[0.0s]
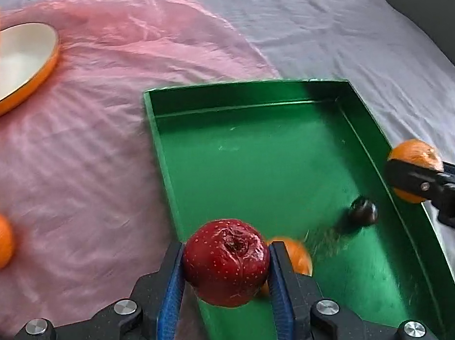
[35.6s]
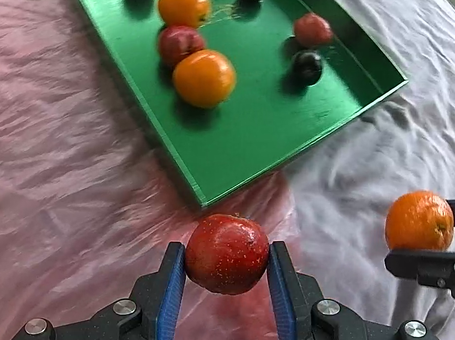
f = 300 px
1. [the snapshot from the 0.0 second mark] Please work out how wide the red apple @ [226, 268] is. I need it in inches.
My estimate is 1.2 inches.
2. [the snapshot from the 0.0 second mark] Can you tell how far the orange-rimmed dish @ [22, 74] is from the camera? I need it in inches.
I'd say 10.6 inches.
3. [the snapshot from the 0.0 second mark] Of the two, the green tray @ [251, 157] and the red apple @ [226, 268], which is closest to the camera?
The red apple.
